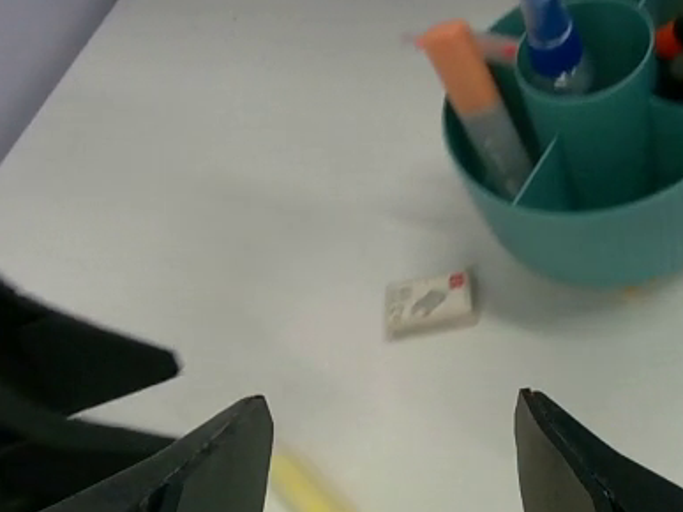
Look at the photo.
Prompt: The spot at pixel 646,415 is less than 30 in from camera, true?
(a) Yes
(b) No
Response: a

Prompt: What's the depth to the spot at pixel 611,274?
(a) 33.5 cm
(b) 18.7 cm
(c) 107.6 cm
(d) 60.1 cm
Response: a

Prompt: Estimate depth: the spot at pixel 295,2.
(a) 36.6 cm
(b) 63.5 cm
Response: b

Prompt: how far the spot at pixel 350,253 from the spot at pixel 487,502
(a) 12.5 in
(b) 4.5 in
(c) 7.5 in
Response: c

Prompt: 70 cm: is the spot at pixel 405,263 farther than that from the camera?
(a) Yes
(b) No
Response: b

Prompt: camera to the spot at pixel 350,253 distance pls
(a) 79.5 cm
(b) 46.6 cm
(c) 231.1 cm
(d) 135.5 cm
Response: b

